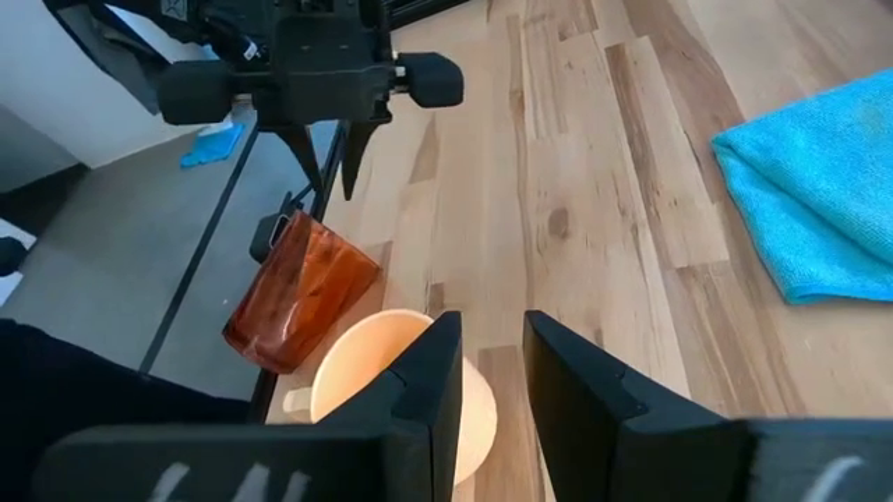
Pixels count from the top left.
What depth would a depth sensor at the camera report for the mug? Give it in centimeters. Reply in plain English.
Looks like 26.8 centimeters.
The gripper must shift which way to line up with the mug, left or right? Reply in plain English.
Left, I think.
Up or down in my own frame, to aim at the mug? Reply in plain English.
Nudge it down.
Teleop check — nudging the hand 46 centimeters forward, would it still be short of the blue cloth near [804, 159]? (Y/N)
N
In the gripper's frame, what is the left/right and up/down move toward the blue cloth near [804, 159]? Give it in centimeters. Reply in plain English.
Move the gripper 22.4 centimeters right and 0.9 centimeters up.
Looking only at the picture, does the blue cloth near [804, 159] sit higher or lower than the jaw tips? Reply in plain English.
The blue cloth near [804, 159] is higher in the picture.
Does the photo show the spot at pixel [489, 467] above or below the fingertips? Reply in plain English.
The spot at pixel [489, 467] appears below the fingertips in the photo.
